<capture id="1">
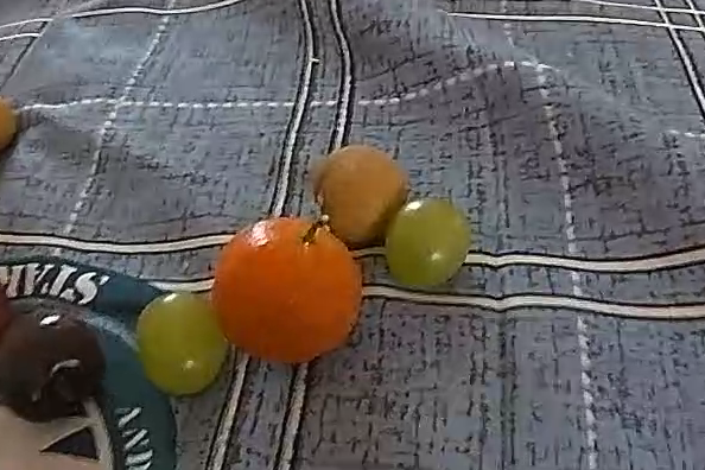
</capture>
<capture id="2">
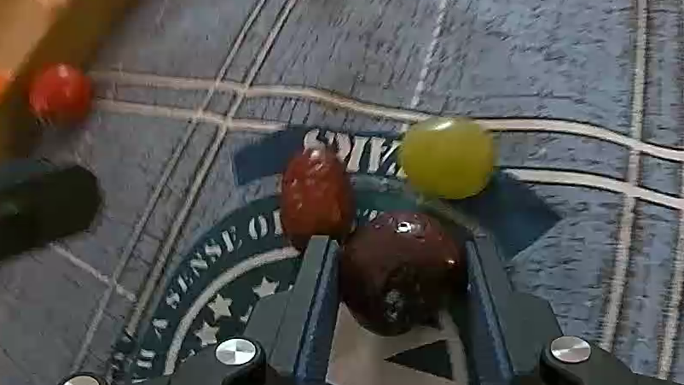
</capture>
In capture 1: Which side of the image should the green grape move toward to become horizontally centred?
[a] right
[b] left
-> [a]
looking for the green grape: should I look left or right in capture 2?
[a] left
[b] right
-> [b]
